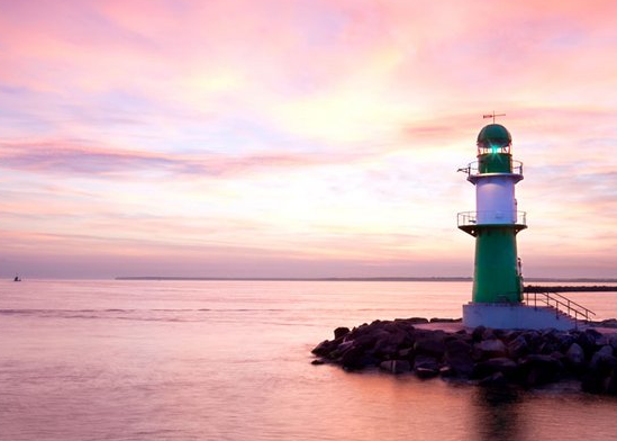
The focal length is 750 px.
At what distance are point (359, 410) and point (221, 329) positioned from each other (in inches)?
1277

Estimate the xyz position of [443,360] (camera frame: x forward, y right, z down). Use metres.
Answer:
(27.16, 4.85, 5.01)

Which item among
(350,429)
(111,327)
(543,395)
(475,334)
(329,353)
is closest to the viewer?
(350,429)

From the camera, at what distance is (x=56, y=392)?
25.7 m

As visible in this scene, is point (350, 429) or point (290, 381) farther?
point (290, 381)

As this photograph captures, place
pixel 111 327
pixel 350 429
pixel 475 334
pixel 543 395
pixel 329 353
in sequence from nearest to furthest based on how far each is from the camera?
pixel 350 429 → pixel 543 395 → pixel 475 334 → pixel 329 353 → pixel 111 327

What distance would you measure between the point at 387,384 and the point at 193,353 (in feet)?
47.2

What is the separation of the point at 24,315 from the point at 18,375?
4138 cm

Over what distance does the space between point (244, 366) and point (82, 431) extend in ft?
43.7

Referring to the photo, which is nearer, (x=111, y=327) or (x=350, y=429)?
(x=350, y=429)

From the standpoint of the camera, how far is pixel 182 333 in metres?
49.8

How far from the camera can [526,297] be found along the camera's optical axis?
2989cm

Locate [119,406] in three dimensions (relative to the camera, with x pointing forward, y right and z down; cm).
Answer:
(2324, -569, 560)

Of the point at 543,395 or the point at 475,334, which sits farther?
the point at 475,334

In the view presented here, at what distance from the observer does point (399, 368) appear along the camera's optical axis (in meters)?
28.4

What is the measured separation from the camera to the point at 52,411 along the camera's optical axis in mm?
22270

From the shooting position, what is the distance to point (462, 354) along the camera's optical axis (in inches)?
1056

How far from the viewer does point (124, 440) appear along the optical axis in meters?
18.7

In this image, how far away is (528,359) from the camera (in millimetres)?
25122

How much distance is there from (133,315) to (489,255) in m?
46.6

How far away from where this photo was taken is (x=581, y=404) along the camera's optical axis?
877 inches

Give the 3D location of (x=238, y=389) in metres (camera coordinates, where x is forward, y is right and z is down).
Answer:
(26.38, -2.39, 5.82)

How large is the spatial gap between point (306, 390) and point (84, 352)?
16.4m
